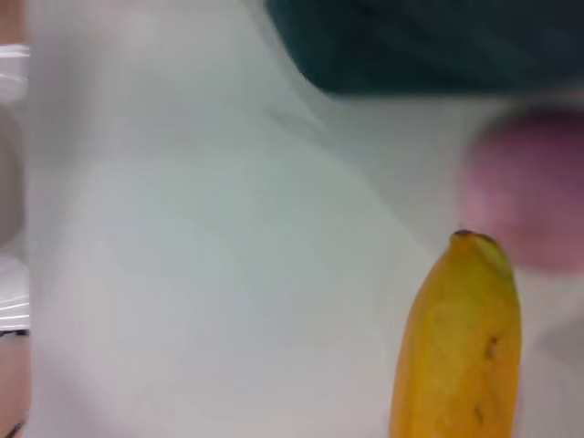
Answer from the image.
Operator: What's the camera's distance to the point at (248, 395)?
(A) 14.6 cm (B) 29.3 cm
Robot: B
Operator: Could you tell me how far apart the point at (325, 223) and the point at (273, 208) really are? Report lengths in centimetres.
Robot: 2.6 cm
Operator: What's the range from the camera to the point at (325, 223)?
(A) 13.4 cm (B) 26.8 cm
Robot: B
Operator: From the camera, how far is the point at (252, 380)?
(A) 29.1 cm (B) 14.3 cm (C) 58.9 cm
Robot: A
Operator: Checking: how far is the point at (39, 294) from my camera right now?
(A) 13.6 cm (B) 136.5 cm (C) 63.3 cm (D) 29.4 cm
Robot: D
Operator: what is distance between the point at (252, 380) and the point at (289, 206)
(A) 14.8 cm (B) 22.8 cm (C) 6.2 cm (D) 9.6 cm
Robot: D
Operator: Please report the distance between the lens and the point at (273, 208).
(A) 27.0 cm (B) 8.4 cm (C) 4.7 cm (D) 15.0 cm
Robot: A
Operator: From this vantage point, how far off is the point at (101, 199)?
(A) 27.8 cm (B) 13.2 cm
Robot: A
